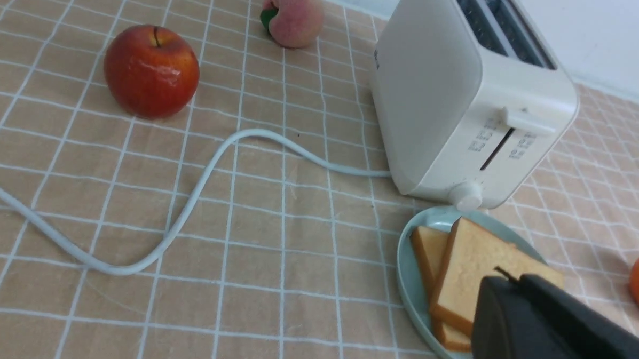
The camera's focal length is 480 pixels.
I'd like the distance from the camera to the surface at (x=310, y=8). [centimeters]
57.2 cm
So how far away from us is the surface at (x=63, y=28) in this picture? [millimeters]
480 mm
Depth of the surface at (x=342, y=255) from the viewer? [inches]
16.8 in
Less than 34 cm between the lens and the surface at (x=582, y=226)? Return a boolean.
False
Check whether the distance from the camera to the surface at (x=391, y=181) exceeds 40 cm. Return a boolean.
True
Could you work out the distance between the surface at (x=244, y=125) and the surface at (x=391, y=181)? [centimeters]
16.3 cm
